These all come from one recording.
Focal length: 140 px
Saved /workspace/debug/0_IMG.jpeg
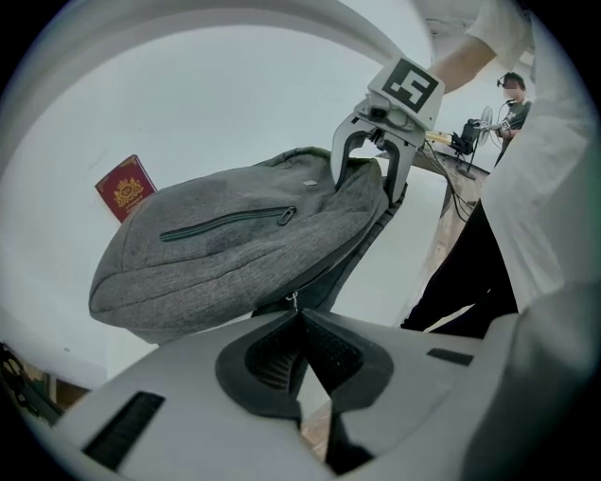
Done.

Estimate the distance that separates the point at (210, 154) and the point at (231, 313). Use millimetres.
538
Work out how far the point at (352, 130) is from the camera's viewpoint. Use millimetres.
160
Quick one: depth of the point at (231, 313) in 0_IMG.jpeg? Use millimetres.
99
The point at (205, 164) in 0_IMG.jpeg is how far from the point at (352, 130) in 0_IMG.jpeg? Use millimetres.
490
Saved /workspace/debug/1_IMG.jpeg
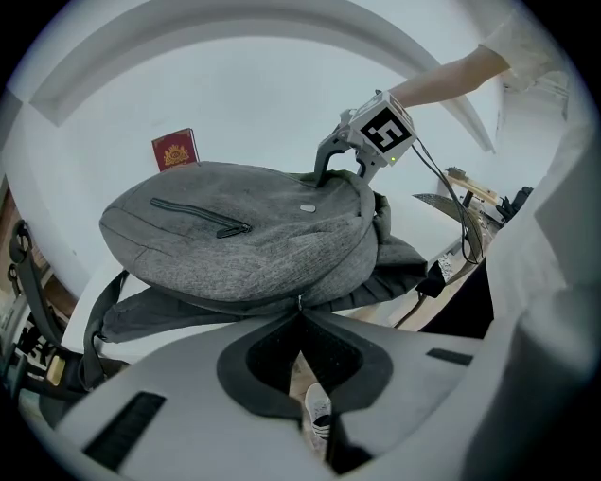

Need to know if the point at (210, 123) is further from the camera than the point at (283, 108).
No.
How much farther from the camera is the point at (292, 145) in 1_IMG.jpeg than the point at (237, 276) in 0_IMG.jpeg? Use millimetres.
444
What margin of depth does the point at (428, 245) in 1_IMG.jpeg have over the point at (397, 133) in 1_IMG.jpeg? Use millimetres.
33
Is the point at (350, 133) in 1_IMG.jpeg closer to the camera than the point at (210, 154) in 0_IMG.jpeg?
Yes.
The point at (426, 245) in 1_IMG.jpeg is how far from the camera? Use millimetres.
182
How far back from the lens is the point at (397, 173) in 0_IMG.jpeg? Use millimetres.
163
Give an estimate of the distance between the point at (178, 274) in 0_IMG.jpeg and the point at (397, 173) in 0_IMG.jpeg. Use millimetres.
277
